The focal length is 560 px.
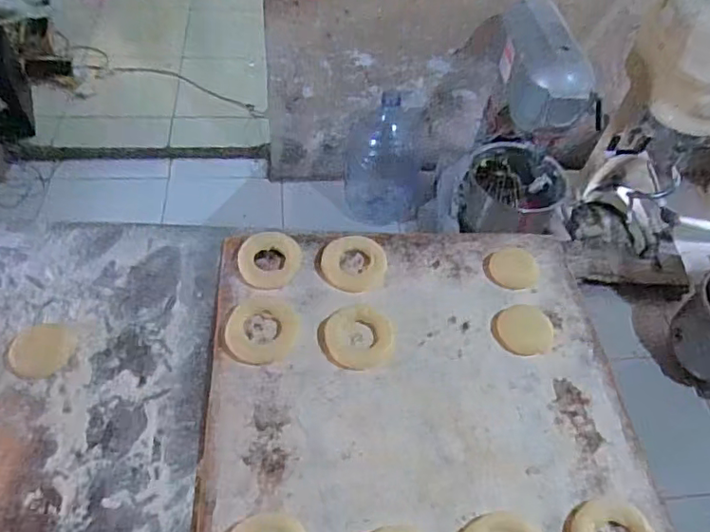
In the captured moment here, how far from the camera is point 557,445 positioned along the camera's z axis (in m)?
0.545

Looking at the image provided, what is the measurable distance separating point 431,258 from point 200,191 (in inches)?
59.78

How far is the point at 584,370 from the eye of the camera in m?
0.600

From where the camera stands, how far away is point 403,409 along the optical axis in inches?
22.08

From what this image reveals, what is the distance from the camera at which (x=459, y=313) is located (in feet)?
2.095

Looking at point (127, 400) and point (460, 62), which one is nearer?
point (127, 400)

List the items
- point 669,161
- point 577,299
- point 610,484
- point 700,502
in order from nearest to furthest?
point 610,484
point 577,299
point 700,502
point 669,161

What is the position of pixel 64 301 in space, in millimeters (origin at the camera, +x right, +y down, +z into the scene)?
(-318, 39, 616)

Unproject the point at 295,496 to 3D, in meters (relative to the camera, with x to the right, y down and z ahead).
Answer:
(-0.053, 0.205, 0.502)

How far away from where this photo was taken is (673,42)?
5.100 feet

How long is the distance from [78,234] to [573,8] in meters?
1.856

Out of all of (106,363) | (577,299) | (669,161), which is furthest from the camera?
(669,161)

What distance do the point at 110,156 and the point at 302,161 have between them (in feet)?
2.491

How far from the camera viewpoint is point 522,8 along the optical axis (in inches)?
59.16

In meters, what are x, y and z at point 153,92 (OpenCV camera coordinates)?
(-0.823, -0.707, 2.301)

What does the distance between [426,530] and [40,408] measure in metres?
0.379

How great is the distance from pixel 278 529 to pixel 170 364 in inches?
8.00

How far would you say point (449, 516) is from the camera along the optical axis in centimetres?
49.8

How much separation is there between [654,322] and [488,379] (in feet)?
5.101

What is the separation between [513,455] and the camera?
0.538m

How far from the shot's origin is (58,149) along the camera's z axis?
211.3cm

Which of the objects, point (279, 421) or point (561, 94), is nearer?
point (279, 421)
